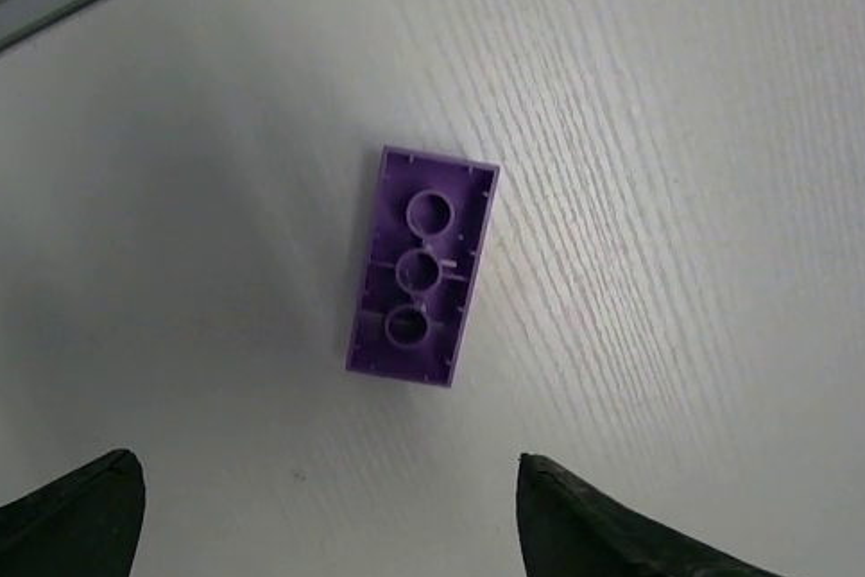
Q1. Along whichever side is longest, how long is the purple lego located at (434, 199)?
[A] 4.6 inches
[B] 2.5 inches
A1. B

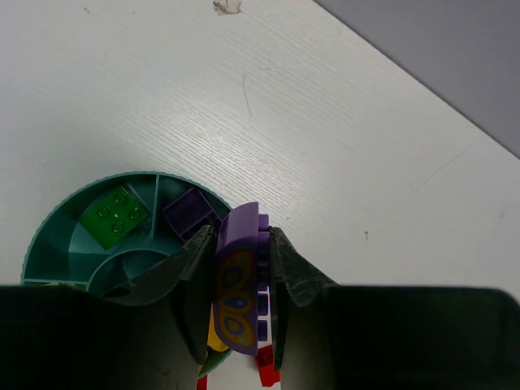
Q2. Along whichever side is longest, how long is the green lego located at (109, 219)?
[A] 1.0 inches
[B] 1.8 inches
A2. B

